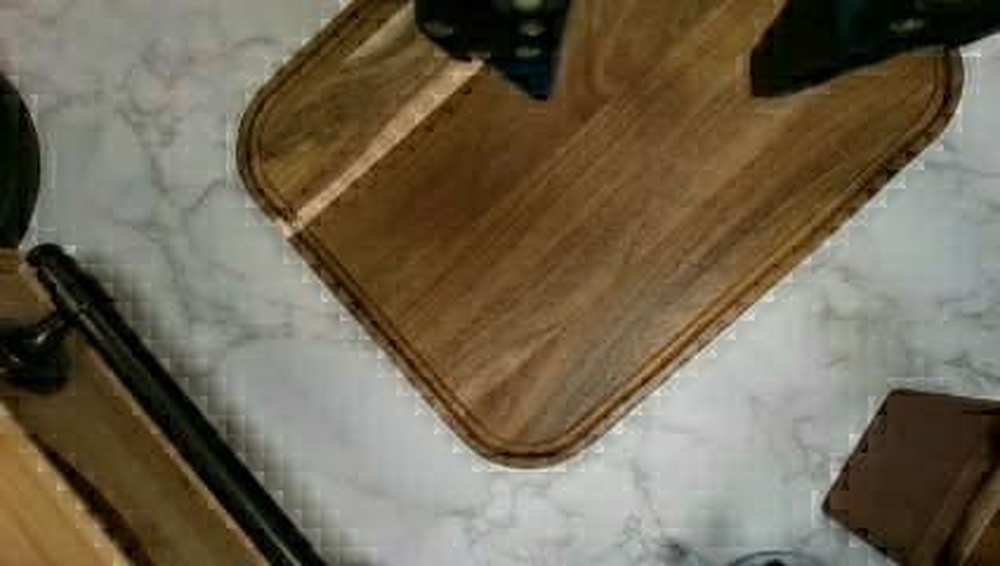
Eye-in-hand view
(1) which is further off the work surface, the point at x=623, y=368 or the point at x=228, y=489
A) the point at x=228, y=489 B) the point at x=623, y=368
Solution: A)
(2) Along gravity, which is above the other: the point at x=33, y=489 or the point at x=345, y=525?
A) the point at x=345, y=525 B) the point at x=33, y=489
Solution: B)
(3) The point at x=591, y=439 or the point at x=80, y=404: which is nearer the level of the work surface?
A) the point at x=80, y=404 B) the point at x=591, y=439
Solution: B)
